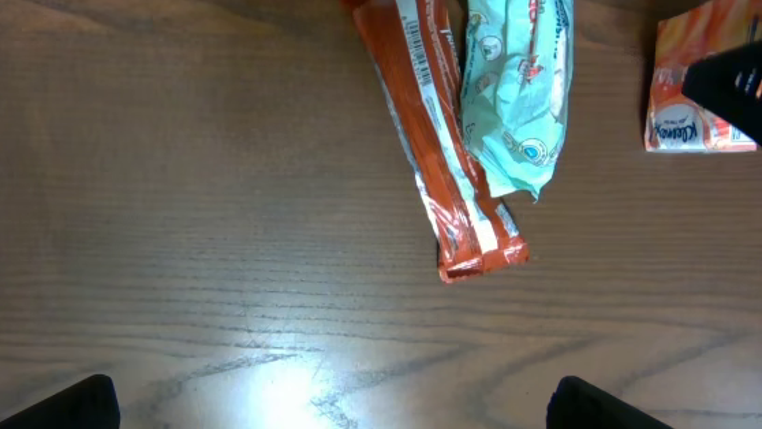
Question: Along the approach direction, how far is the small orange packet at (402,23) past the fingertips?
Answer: Roughly 16.8 cm.

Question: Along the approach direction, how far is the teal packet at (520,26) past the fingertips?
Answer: Roughly 15.8 cm.

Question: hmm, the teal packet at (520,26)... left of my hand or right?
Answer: Right.

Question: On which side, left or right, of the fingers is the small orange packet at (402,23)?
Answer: Right.

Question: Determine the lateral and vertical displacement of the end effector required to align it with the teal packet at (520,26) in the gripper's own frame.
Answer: 8.9 cm right, 7.3 cm up.

